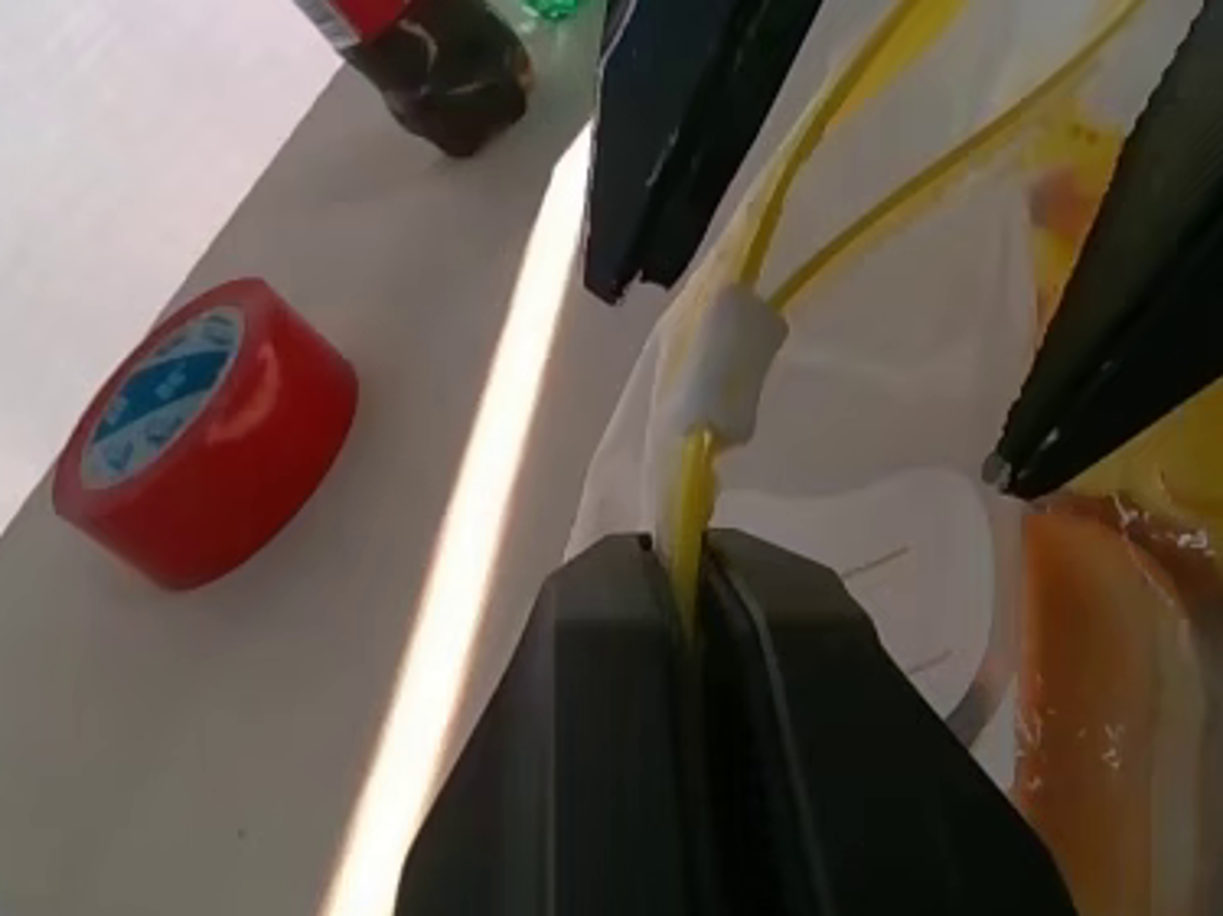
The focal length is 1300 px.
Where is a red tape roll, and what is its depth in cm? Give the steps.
Pixel: (213, 431)
Endpoints: (103, 543), (316, 331)
Apparent size = √((316 − 103)² + (543 − 331)²) = 301 px
Real size ≈ 10.5 cm
Depth = focal length × real size ÷ apparent size = 1300 × 10.5 ÷ 301 = 45.3 cm
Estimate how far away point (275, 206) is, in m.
0.66
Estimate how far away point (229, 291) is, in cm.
49.1
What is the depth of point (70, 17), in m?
0.82
